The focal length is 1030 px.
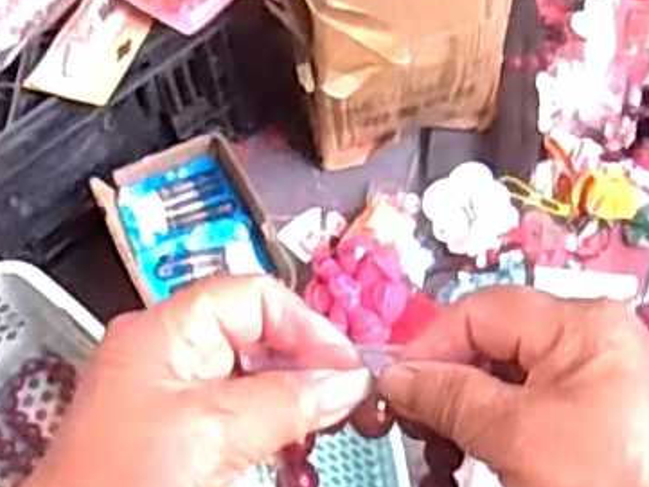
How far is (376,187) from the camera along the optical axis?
890 millimetres

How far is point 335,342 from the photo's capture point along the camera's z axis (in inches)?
13.17

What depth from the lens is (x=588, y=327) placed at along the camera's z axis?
0.301 meters

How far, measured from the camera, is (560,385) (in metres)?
0.297

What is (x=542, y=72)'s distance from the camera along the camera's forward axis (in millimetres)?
870

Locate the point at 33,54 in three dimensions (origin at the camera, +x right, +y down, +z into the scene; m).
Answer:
(-0.196, -0.131, 0.747)

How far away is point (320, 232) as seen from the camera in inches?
34.39

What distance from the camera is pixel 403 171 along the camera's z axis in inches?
35.54

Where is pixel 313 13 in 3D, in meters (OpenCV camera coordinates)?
(-0.005, -0.150, 0.675)

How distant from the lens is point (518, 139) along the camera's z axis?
883 mm

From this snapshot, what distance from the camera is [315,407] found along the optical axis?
330 millimetres

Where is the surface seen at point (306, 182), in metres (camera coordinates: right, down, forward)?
(-0.012, -0.053, 0.902)
